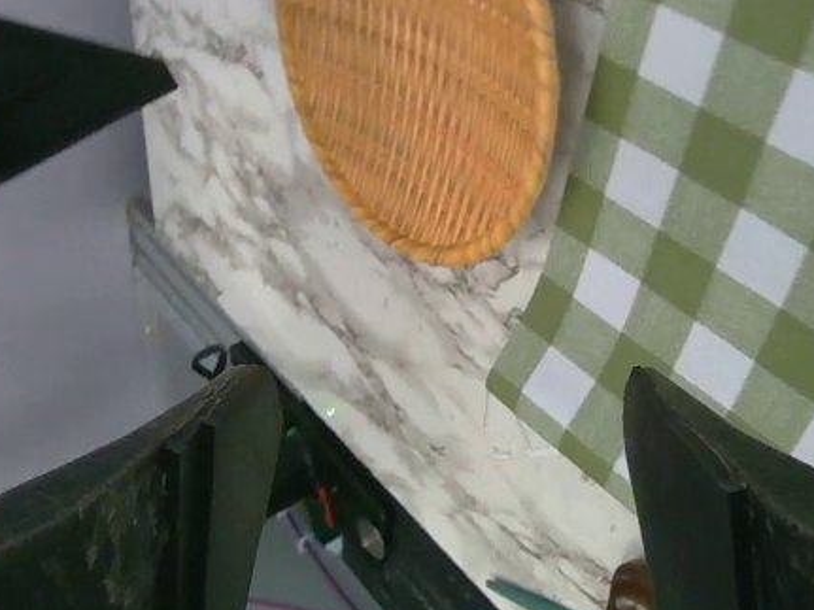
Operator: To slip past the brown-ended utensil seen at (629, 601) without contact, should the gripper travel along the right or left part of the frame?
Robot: left
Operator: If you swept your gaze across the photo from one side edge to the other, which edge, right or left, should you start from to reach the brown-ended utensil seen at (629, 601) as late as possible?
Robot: left
